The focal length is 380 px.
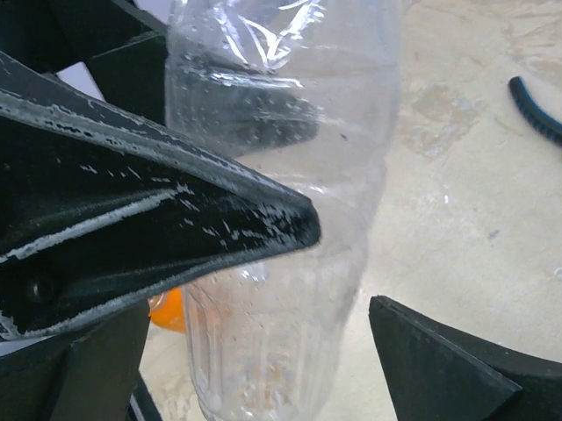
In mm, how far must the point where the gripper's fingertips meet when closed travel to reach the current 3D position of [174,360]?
355

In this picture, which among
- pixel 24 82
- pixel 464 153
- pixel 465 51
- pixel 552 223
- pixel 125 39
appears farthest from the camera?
pixel 465 51

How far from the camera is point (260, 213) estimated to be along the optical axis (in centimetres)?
9.1

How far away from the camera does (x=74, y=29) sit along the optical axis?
0.133 m

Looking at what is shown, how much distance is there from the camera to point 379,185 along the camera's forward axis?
1.357 ft

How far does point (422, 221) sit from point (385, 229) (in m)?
0.036

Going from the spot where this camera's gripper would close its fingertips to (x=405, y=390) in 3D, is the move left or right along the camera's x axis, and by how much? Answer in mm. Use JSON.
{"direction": "right", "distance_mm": 45}

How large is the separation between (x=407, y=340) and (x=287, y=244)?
0.048 m

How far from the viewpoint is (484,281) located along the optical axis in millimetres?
328

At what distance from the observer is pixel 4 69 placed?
2.72 inches

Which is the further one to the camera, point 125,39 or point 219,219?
point 125,39

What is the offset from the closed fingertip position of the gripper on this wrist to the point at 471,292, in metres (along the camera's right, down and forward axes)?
(0.171, 0.032, 0.183)

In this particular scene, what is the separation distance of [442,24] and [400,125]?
0.473 feet

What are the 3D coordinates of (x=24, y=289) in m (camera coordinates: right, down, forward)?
(-0.064, 0.020, 0.091)

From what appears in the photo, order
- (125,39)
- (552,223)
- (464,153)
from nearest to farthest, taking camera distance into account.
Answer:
(125,39) < (552,223) < (464,153)

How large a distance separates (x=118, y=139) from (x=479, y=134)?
1.275ft

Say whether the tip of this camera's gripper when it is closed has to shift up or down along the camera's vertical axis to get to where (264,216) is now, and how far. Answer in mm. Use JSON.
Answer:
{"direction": "up", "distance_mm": 36}

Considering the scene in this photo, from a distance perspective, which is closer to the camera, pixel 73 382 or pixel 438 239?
pixel 73 382

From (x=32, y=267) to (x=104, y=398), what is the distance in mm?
41

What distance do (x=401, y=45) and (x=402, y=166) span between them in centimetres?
17.6

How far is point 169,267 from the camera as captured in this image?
0.096m

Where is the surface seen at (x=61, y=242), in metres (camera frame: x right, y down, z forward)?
(-0.054, 0.008, 0.090)

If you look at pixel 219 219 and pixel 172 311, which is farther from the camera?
pixel 172 311

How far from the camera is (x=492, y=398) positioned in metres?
0.071

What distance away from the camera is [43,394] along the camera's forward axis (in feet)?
0.236

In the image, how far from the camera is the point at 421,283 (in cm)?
35.2

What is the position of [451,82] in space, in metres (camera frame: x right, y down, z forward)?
(0.186, -0.140, 0.424)
